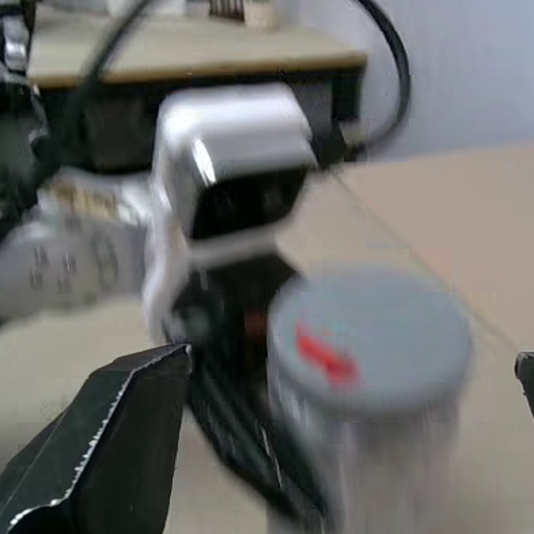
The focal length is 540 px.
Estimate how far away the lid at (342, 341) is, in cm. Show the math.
Actual size: about 5.0 cm
Edge pixels: (269, 341), (470, 341)
Apparent size = 470 - 269 = 201 px
Depth = focal length * actual size / apparent size = 540 * 5.0 / 201 = 13.4 cm
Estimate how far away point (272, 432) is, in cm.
15.3
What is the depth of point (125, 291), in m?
0.271
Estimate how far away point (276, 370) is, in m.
0.131
